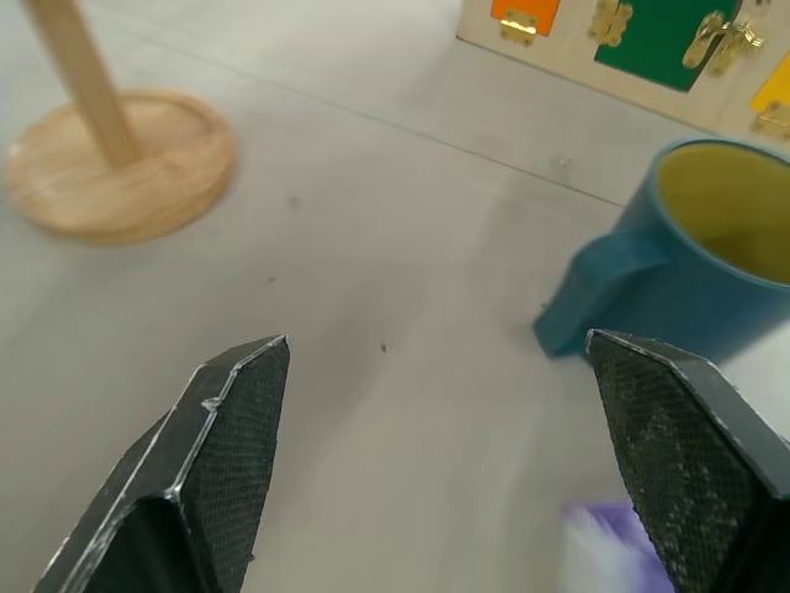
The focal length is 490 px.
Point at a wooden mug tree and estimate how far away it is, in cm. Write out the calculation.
Pixel: (116, 167)
Opposite edges: (46, 117), (232, 136)
Size in pixels = sqrt((232 - 46)^2 + (136 - 117)^2) = 187 px
Physical size ≈ 11.6 cm
Depth = focal length * physical size / size in pixels = 490 * 11.6 / 187 = 30.4 cm
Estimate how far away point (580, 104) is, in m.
0.365
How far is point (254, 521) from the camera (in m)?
0.079
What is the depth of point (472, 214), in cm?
29.2
